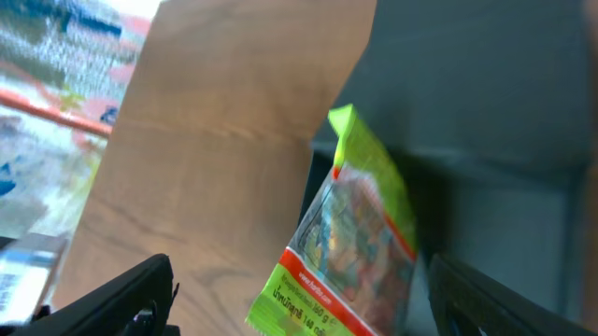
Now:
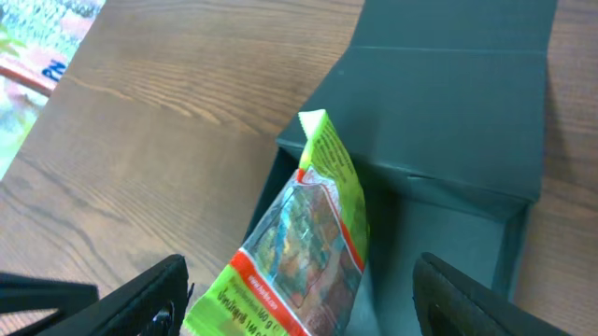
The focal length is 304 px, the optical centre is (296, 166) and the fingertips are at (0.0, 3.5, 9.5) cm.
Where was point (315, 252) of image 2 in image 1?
[362, 246]
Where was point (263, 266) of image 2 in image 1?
[311, 263]
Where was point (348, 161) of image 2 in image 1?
[384, 153]
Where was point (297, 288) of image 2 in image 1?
[349, 283]
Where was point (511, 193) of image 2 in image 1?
[561, 162]
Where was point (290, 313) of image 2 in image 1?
[344, 306]
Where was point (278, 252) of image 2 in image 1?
[324, 248]
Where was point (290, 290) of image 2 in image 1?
[341, 285]
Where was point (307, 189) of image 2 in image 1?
[345, 185]
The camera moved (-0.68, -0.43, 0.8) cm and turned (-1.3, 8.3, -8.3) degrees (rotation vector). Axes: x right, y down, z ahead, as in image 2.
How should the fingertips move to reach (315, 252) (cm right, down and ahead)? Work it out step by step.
Match in image 1: (362, 246)
Lens distortion: small
Without the rotation = (362, 246) rotated by (1.3, -8.3, 8.3) degrees = (306, 243)
Shift in x = 306 - 315 = -9 px, too small to triangulate
Depth by eye ~ 19.0 cm
Right of the camera = (x - centre x) * depth / focal length = (315 - 296) * 19.0 / 304 = 1.2 cm
Down from the camera = (y - centre y) * depth / focal length = (252 - 166) * 19.0 / 304 = 5.4 cm
Offset = (right, down, depth) - fingertips = (1.2, 5.4, 19.0) - (0.0, 3.5, 9.5) = (1.2, 1.9, 9.5) cm
Is that point where the fingertips would close? no
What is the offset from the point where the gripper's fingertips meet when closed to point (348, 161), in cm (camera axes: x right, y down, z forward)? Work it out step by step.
Match in image 1: (384, 153)
Lens distortion: small
Without the rotation = (384, 153) rotated by (1.3, -8.3, 8.3) degrees = (339, 156)
Shift in x = 339 - 348 = -9 px, too small to triangulate
Depth by eye ~ 23.6 cm
Right of the camera = (x - centre x) * depth / focal length = (348 - 296) * 23.6 / 304 = 4.0 cm
Down from the camera = (y - centre y) * depth / focal length = (161 - 166) * 23.6 / 304 = -0.4 cm
Offset = (right, down, depth) - fingertips = (4.0, -0.4, 23.6) - (0.0, 3.5, 9.5) = (4.0, -3.9, 14.1) cm
Is that point where the fingertips would close? no
